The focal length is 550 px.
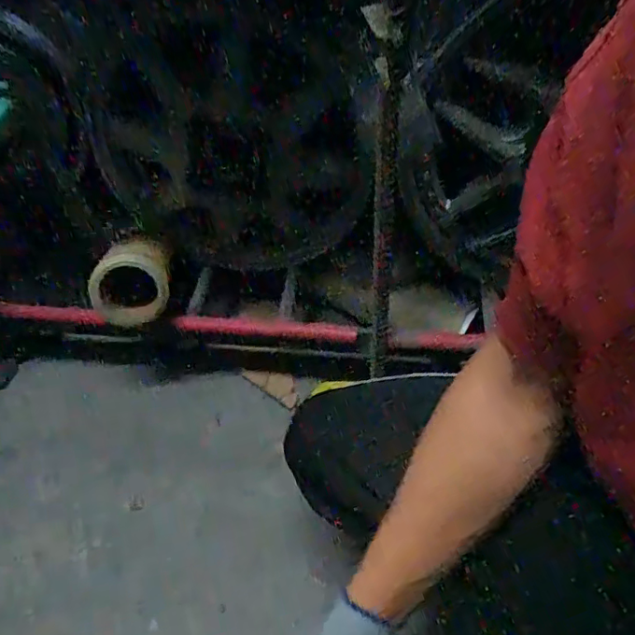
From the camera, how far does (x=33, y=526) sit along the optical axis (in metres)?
0.72

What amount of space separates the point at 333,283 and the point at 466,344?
21.0 centimetres

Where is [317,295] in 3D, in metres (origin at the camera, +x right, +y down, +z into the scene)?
(-0.001, -0.033, 0.831)

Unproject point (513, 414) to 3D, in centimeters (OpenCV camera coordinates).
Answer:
(12.9, 6.4, 36.5)

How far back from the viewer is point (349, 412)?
543 mm

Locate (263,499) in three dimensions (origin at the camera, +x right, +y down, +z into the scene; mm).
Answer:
(-72, 244, 745)

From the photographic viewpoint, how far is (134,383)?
85.7 cm

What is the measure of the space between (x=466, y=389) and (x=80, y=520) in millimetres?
579

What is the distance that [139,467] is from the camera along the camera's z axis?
2.552ft

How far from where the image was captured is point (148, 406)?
2.756 ft

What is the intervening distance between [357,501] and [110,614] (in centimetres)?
36.2

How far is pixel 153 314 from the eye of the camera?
786 millimetres

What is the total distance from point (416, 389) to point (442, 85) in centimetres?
32.0

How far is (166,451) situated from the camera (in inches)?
31.08

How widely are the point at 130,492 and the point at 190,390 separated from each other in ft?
0.55

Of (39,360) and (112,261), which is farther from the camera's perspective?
(39,360)

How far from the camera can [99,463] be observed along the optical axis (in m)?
0.78

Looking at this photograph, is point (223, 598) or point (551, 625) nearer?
point (551, 625)

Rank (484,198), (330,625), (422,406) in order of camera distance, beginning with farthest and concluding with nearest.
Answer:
1. (484,198)
2. (330,625)
3. (422,406)

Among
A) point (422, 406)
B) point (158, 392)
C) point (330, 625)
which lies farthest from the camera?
point (158, 392)

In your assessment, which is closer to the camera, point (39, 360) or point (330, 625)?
point (330, 625)

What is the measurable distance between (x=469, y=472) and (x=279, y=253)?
1.491ft

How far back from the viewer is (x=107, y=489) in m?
0.76
